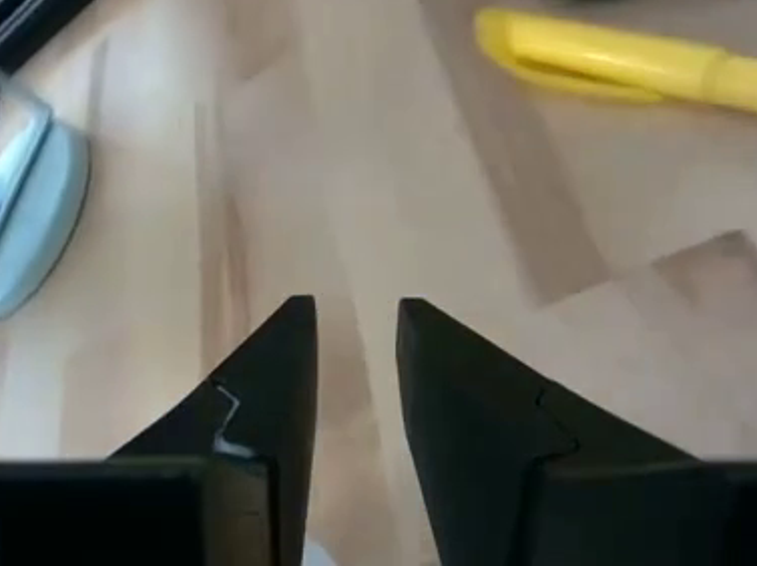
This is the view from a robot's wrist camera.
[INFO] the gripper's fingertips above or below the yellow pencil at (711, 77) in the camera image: Below.
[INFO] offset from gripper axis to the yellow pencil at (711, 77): 7 cm right, 4 cm up.
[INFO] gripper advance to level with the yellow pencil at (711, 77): 4 cm.
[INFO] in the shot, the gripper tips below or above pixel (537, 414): Above.
